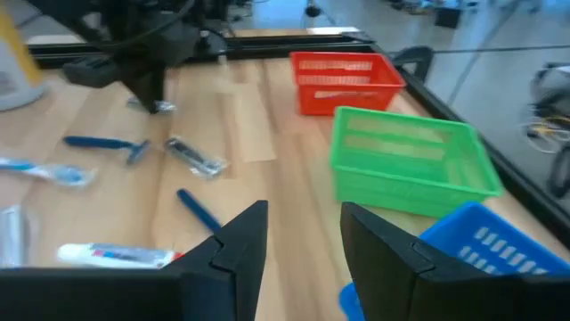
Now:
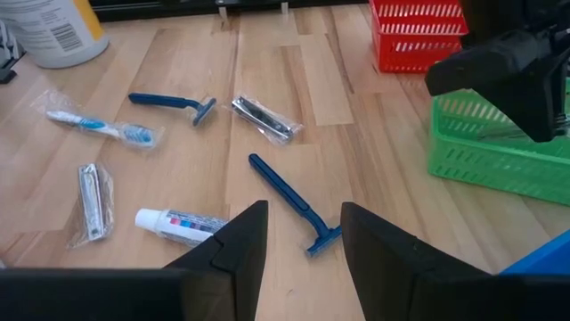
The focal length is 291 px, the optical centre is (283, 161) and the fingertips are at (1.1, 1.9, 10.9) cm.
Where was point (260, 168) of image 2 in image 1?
[187, 201]
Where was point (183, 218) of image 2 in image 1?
[106, 250]
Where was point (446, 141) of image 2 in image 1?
[346, 171]
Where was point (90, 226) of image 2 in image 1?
[7, 264]
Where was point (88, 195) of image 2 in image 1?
[8, 235]
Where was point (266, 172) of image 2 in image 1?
[192, 204]
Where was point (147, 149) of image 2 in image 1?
[77, 188]
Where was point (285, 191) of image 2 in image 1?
[207, 220]
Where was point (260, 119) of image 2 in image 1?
[191, 157]
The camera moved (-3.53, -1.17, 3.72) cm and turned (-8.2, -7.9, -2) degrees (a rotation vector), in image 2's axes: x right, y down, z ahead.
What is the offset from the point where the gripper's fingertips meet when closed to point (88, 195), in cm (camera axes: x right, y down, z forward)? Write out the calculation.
In image 1: (8, 235)
Lens distortion: small
Without the rotation = (8, 235) rotated by (8.2, 7.9, 2) degrees = (79, 179)
Parallax in y = 179 - 195 = -16 px
Pixels from centre = 179 - 161 = 18 px
Depth = (focal length × move down - pixels from centre × move ahead) / parallax = (291 × (-1.17) - 18 × 3.72) / (-16) = (-340.47 - 66.96) / (-16) = -407.43 / (-16) = 25.5 cm
Right of the camera ≈ -17.3 cm
Down from the camera ≈ 3.0 cm
Offset = (right, down, depth) - fingertips = (-17.3, 3.0, 25.5) - (1.1, 1.9, 10.9) = (-18.4, 1.1, 14.6) cm
If I closed now, would that point be between the fingertips? no
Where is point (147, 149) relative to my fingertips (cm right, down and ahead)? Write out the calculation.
In image 1: (77, 188)
Lens distortion: small, but the shift is too small to rely on once the turn is undone
Estimated depth ≈ 29.8 cm
Right of the camera ≈ -14.1 cm
Down from the camera ≈ -1.3 cm
Offset = (right, down, depth) - fingertips = (-14.1, -1.3, 29.8) - (1.1, 1.9, 10.9) = (-15.2, -3.2, 18.9) cm
If I closed now, would that point be between the fingertips? no
